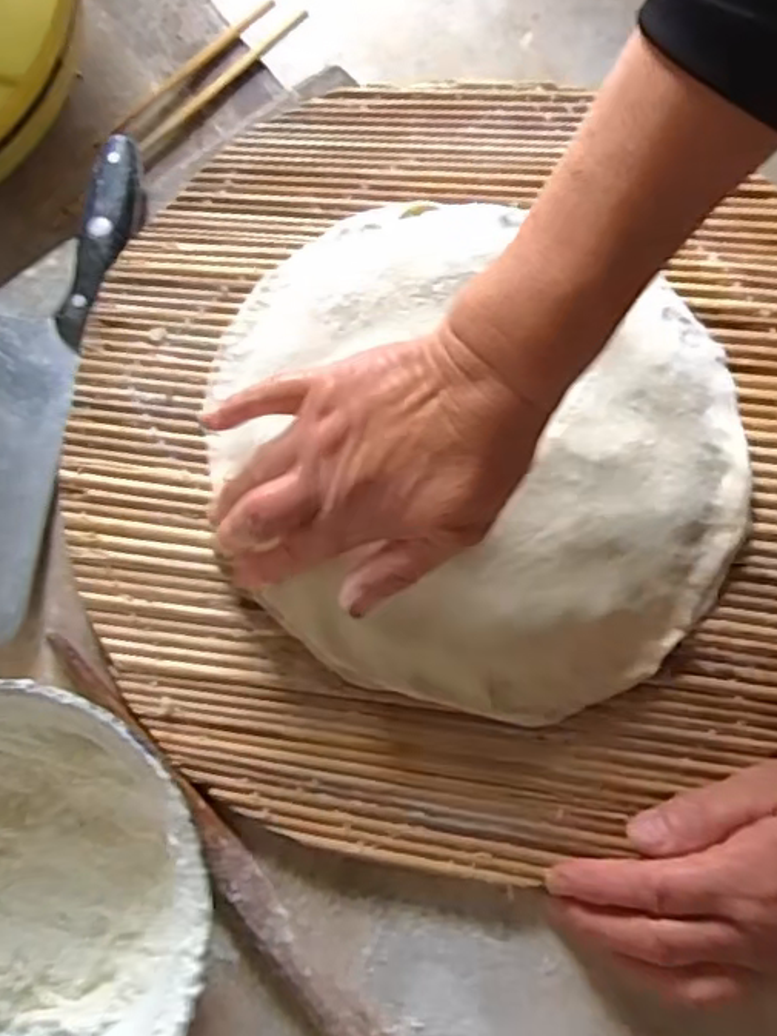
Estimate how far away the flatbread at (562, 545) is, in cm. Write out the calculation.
Edges: (206, 407), (739, 407)
Real size ~ 25.5 cm
Apparent size = 739 - 206 = 533 px
Focal length ~ 860 px
Distance from the camera = focal length * real size / apparent size = 860 * 25.5 / 533 = 41.1 cm
